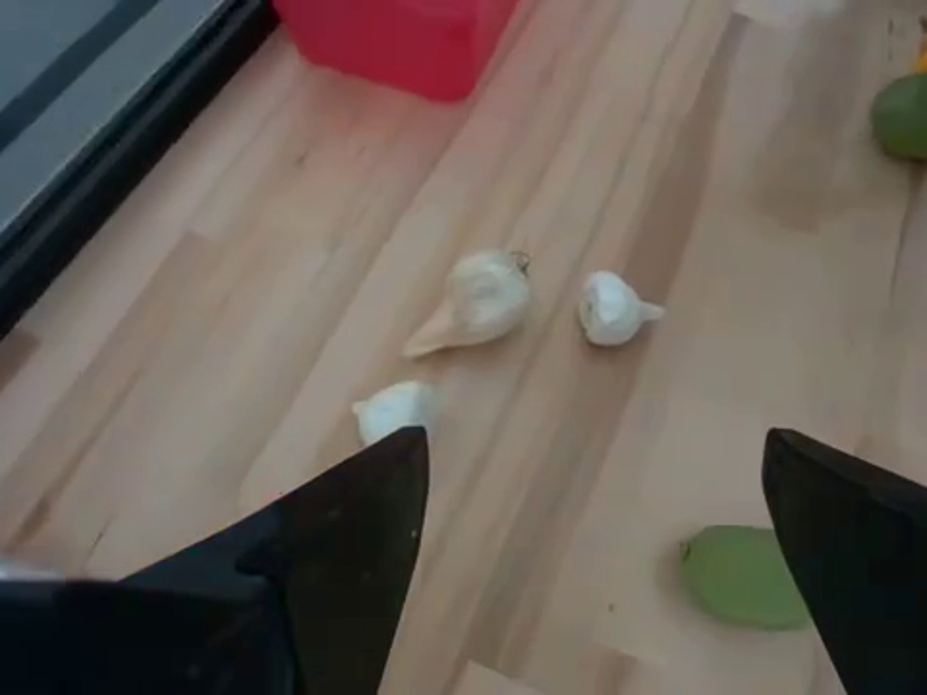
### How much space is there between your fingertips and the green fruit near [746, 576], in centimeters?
Approx. 15.7 cm

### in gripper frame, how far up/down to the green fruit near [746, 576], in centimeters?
10.5 cm down

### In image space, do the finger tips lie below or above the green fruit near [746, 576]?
Above

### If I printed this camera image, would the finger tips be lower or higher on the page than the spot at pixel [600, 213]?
Lower

